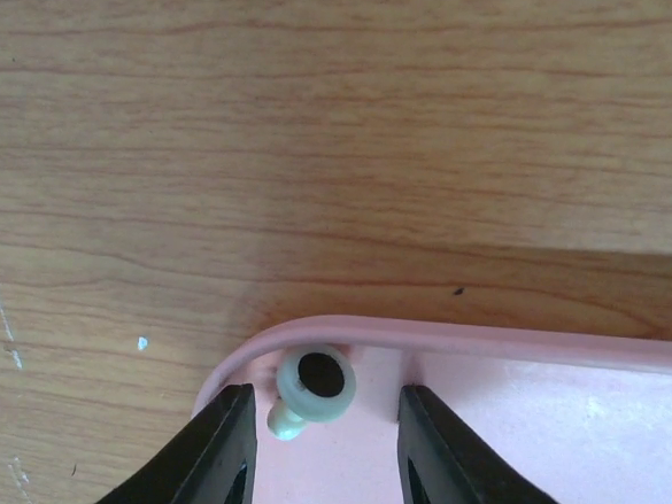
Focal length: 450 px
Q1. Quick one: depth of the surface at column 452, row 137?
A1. About 7.6cm

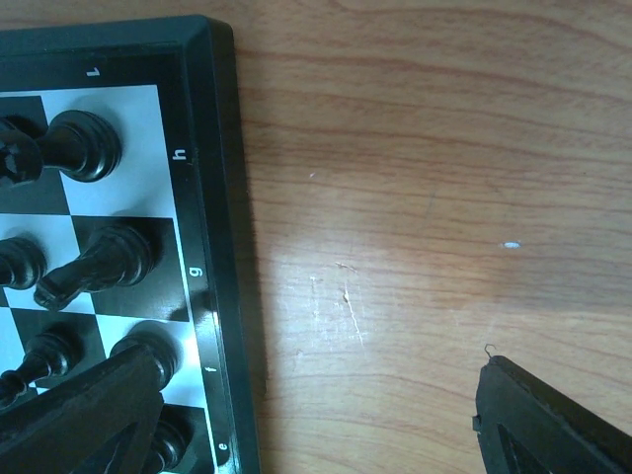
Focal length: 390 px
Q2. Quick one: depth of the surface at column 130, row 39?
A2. About 8.9cm

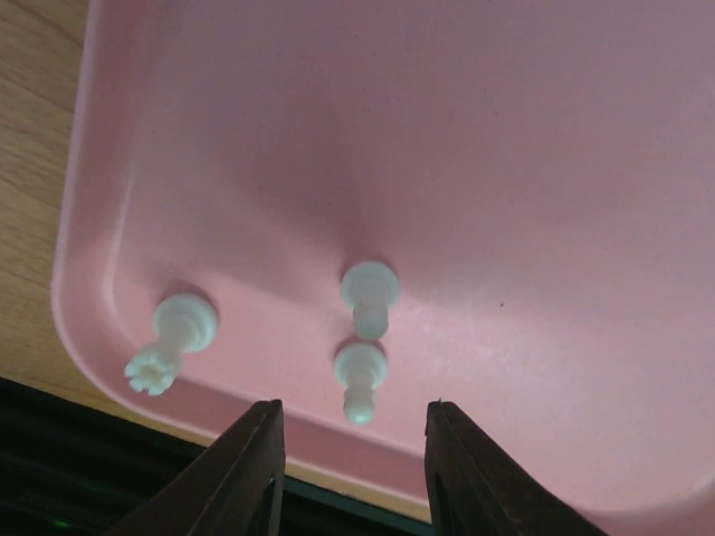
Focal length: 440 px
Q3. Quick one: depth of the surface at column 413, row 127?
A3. About 10.4cm

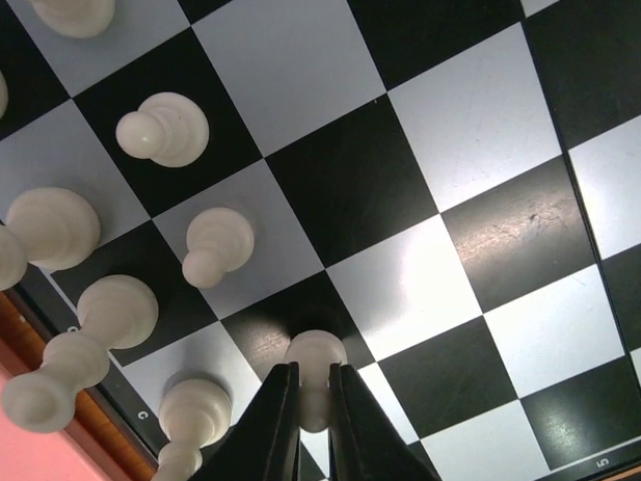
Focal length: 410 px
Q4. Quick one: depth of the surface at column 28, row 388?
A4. About 6.8cm

